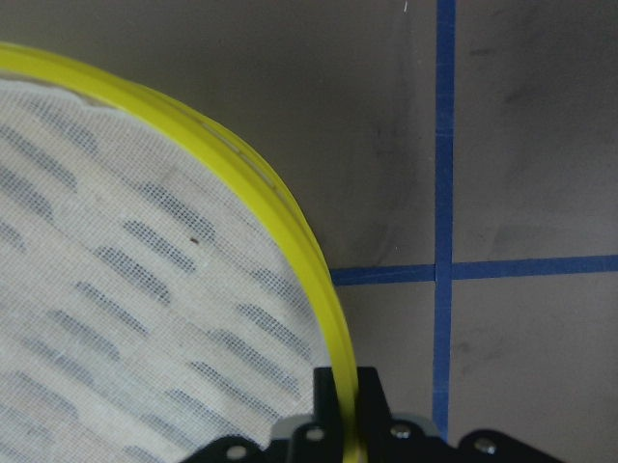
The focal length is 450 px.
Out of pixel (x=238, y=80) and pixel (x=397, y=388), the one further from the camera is pixel (x=397, y=388).
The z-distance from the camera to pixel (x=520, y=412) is 27.6 cm.
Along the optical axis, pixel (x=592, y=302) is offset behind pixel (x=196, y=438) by 9.9 cm.
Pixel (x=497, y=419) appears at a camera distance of 27.6 cm.
